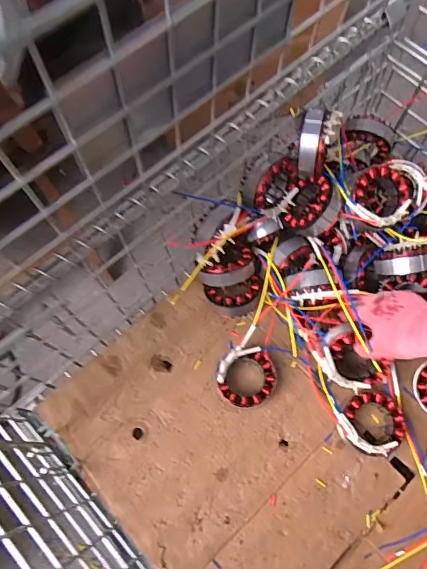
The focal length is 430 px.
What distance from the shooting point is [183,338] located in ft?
2.21

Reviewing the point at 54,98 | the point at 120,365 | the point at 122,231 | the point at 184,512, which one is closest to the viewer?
the point at 54,98

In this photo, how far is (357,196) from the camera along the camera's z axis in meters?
0.59

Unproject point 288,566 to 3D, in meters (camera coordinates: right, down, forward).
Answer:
(0.098, 0.368, 0.565)

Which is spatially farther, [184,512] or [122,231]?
[184,512]

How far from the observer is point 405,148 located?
763 mm

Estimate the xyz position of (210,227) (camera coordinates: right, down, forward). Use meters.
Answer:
(-0.005, -0.078, 0.593)

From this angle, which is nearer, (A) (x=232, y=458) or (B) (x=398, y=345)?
(B) (x=398, y=345)

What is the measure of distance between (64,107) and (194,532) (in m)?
0.54

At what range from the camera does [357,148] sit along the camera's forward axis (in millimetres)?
683

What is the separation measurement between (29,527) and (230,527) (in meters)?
0.28

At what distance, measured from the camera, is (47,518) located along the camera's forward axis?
1.501ft

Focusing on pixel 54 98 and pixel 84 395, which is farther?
pixel 84 395

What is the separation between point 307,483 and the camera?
0.60 meters

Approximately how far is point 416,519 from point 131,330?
1.558ft

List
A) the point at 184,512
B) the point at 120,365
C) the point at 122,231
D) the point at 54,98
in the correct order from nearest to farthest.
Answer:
the point at 54,98 → the point at 122,231 → the point at 184,512 → the point at 120,365

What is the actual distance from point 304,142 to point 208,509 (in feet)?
1.66

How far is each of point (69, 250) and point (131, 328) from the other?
23.4cm

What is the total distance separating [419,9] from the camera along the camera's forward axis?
22.75 inches

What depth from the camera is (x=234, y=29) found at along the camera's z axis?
37.3 centimetres

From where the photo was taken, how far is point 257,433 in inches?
24.61

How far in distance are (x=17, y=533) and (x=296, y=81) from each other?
1.868 feet

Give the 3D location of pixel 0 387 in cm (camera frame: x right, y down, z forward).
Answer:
(-26.7, 13.0, 54.2)
